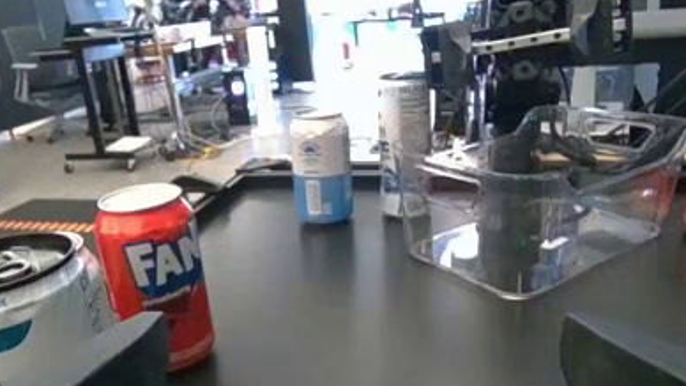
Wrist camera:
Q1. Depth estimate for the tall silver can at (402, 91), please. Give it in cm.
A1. Approx. 59.7 centimetres

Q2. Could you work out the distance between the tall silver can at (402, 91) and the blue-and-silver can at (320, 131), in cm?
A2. Approx. 9.5 centimetres

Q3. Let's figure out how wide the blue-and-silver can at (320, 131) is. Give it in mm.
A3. Approx. 65 millimetres

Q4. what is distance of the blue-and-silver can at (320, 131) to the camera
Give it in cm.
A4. Approx. 61.2 centimetres

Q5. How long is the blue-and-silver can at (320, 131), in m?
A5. Approx. 0.125 metres

